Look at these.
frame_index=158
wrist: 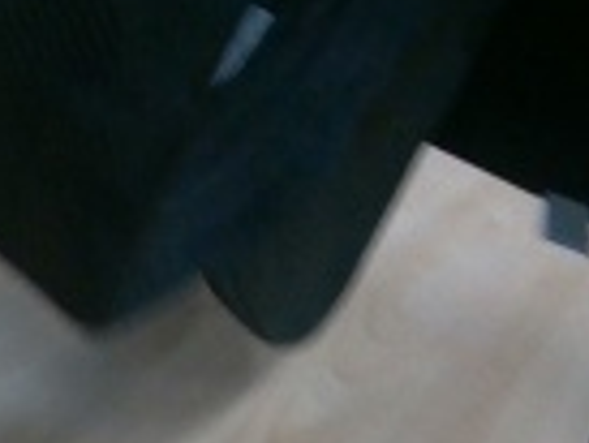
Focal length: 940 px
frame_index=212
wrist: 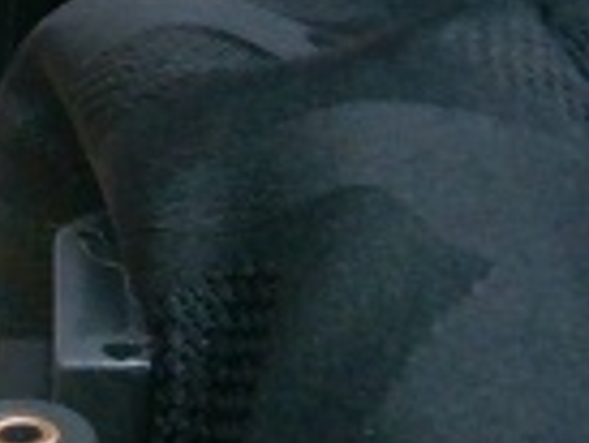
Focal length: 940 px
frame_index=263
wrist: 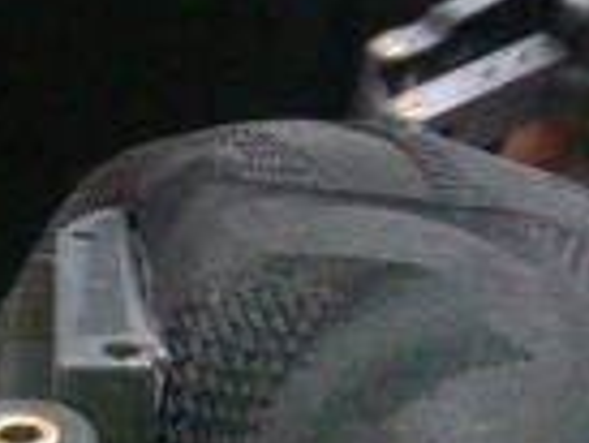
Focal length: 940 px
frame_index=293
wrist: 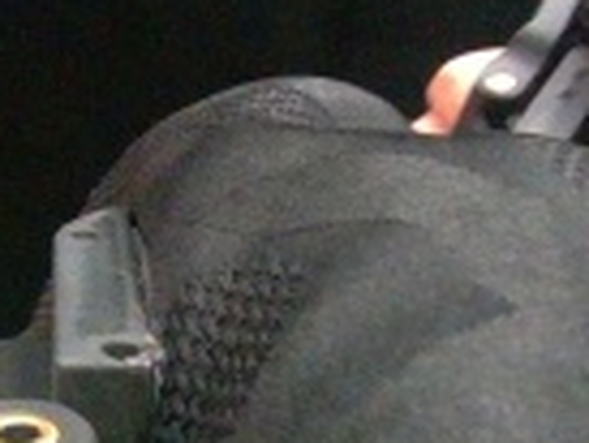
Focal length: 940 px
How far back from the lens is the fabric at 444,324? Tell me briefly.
Roughly 7.7 centimetres.
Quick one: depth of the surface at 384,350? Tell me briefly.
7.6 centimetres, roughly.
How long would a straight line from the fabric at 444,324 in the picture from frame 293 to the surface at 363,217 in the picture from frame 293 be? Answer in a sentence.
It's about 1.4 centimetres.
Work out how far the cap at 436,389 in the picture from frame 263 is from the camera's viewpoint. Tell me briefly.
7.7 centimetres, roughly.
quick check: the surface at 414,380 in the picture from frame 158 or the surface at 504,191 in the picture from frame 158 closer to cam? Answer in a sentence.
The surface at 414,380 in the picture from frame 158 is closest.
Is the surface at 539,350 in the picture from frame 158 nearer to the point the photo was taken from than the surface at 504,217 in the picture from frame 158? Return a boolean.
true
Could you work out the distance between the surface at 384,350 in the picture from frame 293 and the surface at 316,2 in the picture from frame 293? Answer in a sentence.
My estimate is 114.1 centimetres.
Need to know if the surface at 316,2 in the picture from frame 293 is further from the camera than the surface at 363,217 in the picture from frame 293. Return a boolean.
true
